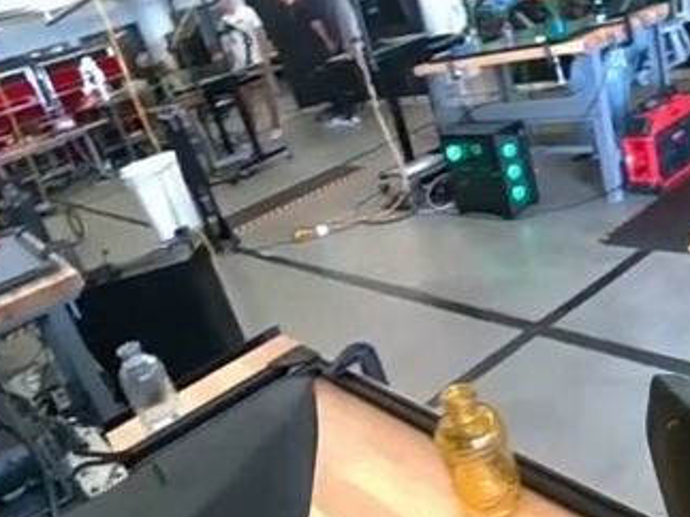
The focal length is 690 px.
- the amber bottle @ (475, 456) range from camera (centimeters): 59.8
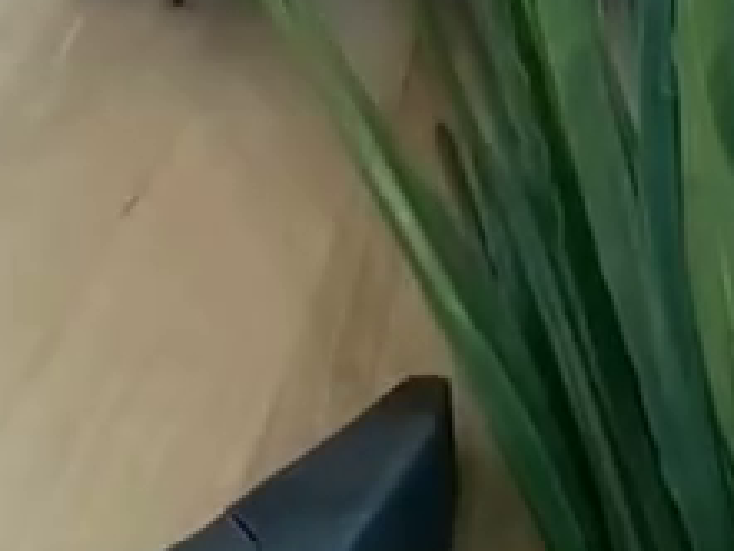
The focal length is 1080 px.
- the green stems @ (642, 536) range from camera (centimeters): 9.5
